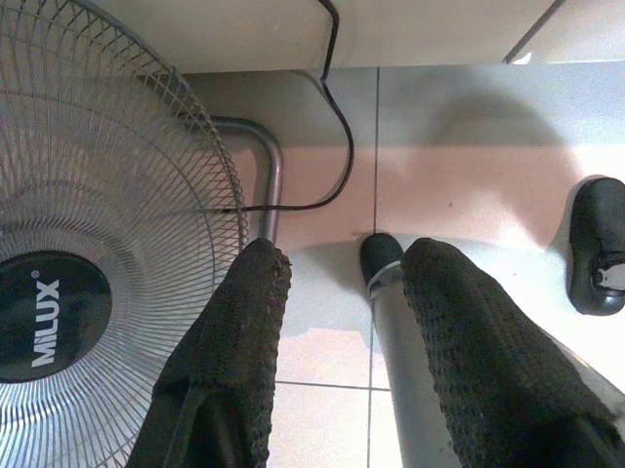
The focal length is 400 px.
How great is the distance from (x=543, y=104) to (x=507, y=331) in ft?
2.098

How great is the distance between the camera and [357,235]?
61.2 cm

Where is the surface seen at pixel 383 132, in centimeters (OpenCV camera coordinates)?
(10.5, -16.3, 61.4)

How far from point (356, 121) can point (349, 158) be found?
0.060 meters

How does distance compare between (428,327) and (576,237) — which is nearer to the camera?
(428,327)

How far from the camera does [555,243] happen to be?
585mm

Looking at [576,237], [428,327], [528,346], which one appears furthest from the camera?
[576,237]

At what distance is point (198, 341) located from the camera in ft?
0.211

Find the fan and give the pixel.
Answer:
(88, 253)

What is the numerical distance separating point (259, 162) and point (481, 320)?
22.86 inches

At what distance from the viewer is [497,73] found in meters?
0.589

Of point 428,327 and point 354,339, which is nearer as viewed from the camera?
point 428,327

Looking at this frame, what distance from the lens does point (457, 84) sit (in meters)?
0.595

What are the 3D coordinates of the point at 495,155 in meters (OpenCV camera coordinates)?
(0.272, -0.123, 0.596)

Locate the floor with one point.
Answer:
(468,146)

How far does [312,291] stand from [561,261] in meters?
0.376

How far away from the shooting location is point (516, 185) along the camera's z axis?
59.4 centimetres

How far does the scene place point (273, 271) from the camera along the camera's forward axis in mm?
84

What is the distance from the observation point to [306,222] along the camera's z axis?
0.622m
